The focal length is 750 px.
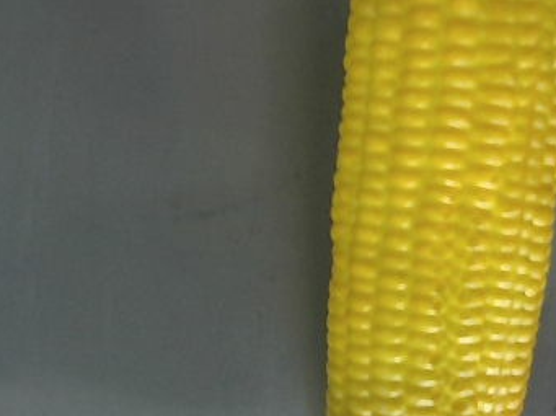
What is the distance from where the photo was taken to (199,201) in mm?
193

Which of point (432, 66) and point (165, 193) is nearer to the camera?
point (432, 66)

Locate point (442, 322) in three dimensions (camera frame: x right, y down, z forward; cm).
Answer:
(3.4, 2.4, 15.3)

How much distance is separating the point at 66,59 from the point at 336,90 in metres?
0.067

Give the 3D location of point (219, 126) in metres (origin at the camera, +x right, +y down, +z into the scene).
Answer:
(-0.015, -0.021, 0.192)

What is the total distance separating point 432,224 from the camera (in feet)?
0.497

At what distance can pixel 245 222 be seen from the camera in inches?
7.62

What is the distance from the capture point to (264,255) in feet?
0.638

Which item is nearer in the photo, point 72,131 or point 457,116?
point 457,116

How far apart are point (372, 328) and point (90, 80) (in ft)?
0.304

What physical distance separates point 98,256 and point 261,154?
48mm

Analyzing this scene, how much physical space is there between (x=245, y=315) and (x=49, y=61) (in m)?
0.080

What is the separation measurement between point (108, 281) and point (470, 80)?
0.338ft

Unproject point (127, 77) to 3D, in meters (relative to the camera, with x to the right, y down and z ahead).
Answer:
(-0.037, -0.032, 0.190)

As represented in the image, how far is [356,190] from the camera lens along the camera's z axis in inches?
6.32

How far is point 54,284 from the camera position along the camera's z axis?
0.194m

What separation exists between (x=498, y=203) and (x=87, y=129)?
0.335 feet

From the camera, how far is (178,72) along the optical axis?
190 mm

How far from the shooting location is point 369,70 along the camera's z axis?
15.8 cm

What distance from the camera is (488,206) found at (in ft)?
0.496
